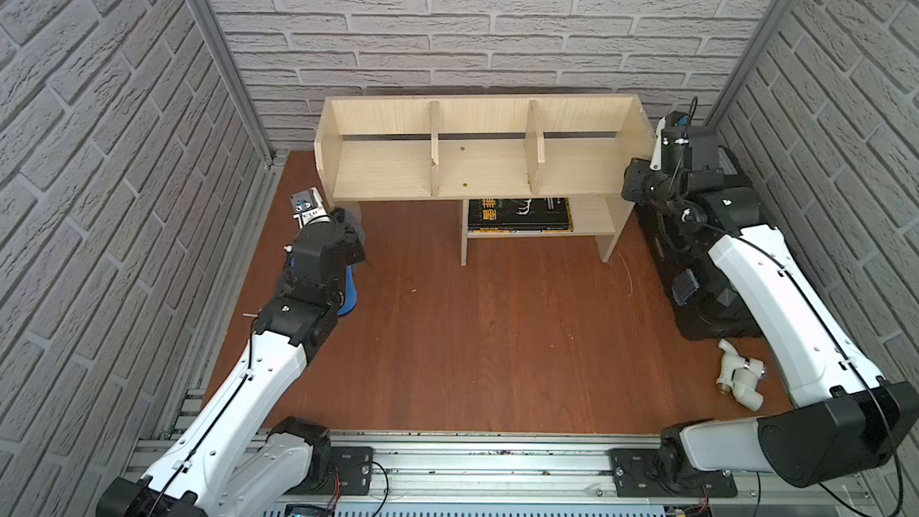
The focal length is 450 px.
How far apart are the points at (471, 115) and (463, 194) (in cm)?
15.2
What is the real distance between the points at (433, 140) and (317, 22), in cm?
44.7
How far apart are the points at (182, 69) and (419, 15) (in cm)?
48.9
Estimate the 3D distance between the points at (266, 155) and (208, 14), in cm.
41.2
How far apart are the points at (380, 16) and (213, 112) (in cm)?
43.7
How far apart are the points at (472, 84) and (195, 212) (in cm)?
68.2
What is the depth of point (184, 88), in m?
0.89
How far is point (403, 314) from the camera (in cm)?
94.3
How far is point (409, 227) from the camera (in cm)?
108.2
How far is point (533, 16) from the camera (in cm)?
96.4
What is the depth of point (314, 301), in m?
0.58
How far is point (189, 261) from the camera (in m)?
0.92
